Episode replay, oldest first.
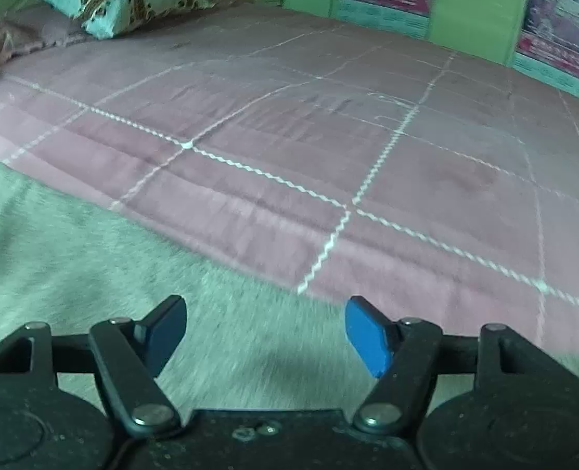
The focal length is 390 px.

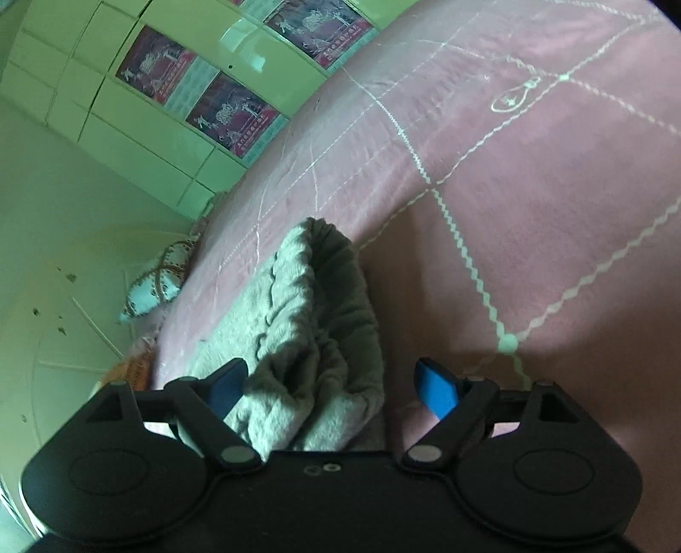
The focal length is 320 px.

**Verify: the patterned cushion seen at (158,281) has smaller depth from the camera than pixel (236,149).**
yes

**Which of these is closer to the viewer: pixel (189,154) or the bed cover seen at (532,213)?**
bed cover seen at (532,213)

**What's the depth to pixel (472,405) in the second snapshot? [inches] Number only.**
3.0

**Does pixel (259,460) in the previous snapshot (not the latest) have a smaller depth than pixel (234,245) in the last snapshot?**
yes

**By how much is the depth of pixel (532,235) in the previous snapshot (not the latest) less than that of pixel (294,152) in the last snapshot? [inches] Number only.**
14.8

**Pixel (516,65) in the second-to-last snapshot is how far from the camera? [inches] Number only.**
48.4

